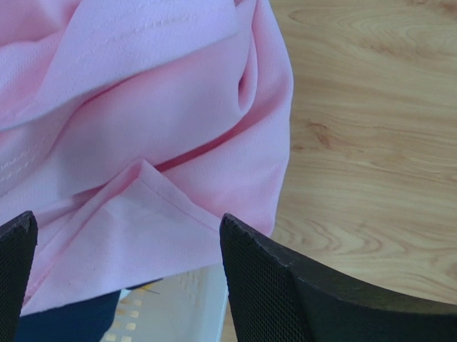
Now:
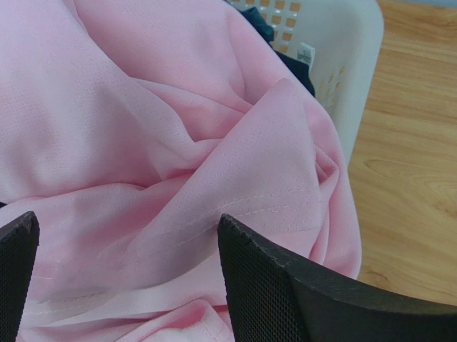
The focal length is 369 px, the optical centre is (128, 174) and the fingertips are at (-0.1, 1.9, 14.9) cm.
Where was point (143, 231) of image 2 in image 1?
[48, 73]
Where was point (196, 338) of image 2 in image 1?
[141, 201]
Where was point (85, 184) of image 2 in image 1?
out of view
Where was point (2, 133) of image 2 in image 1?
out of view
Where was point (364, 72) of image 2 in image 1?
out of view
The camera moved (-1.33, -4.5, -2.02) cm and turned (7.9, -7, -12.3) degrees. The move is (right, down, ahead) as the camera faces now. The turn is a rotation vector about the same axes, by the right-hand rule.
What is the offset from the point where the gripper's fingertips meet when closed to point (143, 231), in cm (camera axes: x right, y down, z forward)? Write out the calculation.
In image 1: (48, 73)
Lens distortion: small
Corrected for the turn = (48, 73) rotated by (-7.9, 7, 12.3) degrees = (112, 118)
Parallax in y = 118 - 231 = -113 px
Pixels from centre = 118 - 174 = -56 px
Depth = (focal length · move down - pixels from centre · move ahead) / parallax = (369 · (-4.5) - (-56) · (-2.02)) / (-113) = (-1660.5 - 113.12) / (-113) = -1773.62 / (-113) = 15.7 cm
Right of the camera = (x - centre x) · depth / focal length = (143 - 128) · 15.7 / 369 = 0.6 cm
Down from the camera = (y - centre y) · depth / focal length = (231 - 174) · 15.7 / 369 = 2.4 cm
Offset = (right, down, depth) - fingertips = (0.6, 2.4, 15.7) - (-0.1, 1.9, 14.9) = (0.7, 0.5, 0.8) cm
If I closed now, would that point be between the fingertips? yes
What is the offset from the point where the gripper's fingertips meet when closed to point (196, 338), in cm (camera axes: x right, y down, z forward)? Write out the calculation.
In image 1: (141, 201)
Lens distortion: small
Corrected for the turn = (141, 201) rotated by (-7.9, 7, 12.3) degrees = (175, 260)
Parallax in y = 260 - 338 = -78 px
Pixels from centre = 260 - 174 = 86 px
Depth = (focal length · move down - pixels from centre · move ahead) / parallax = (369 · (-4.5) - 86 · (-2.02)) / (-78) = (-1660.5 - (-173.72)) / (-78) = -1486.78 / (-78) = 19.1 cm
Right of the camera = (x - centre x) · depth / focal length = (196 - 128) · 19.1 / 369 = 3.5 cm
Down from the camera = (y - centre y) · depth / focal length = (338 - 174) · 19.1 / 369 = 8.5 cm
Offset = (right, down, depth) - fingertips = (3.5, 8.5, 19.1) - (-0.1, 1.9, 14.9) = (3.6, 6.6, 4.2) cm
If I closed now, would that point be between the fingertips? no
